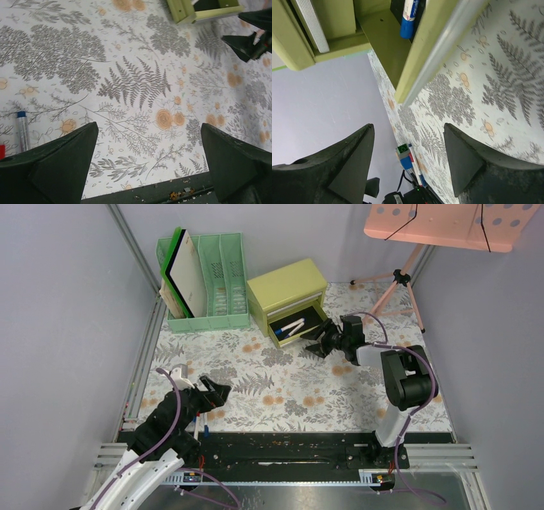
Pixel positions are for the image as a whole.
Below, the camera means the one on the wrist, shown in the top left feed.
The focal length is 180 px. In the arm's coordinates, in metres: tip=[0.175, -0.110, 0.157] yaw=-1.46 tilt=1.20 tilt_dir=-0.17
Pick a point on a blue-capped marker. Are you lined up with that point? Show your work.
Blue-capped marker: at (22, 131)
Spot straight below the gripper: (90, 135)
Gap right in the picture ≈ -0.083 m
Gap up in the picture ≈ 0.000 m
Picture right, in the arm's axes = (cos(yaw), sin(yaw)) = (cos(-1.46), sin(-1.46)) = (0.111, -0.994)
Picture up, in the arm's axes = (-sin(yaw), cos(yaw)) = (0.994, 0.111)
Move = gap right × picture right + gap up × picture up = -0.083 × (0.111, -0.994) + 0.000 × (0.994, 0.111) = (-0.009, 0.083) m
New position = tip + move = (0.175, -0.110) + (-0.009, 0.083) = (0.166, -0.027) m
Distance to move = √((-0.009)² + 0.083²) = 0.083 m
Lined up (within 0.02 m)? 0.083 ≥ 0.02, so no
